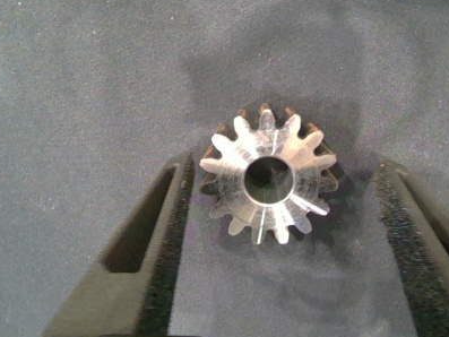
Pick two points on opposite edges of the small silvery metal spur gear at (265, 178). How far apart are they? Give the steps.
Physical size ≈ 3.8 cm
Edges: (231, 215), (314, 127)
Apparent size = √((314 - 231)² + (215 - 127)²) = 121 px
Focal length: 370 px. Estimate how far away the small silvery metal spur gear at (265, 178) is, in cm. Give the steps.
Depth = focal length · physical size / apparent size = 370 · 3.8 / 121 = 11.6 cm
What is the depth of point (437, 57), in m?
0.12
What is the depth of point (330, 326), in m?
0.15
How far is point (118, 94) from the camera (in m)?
0.13
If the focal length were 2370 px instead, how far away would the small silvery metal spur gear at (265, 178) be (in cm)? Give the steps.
Depth = focal length · physical size / apparent size = 2370 · 3.8 / 121 = 74.4 cm
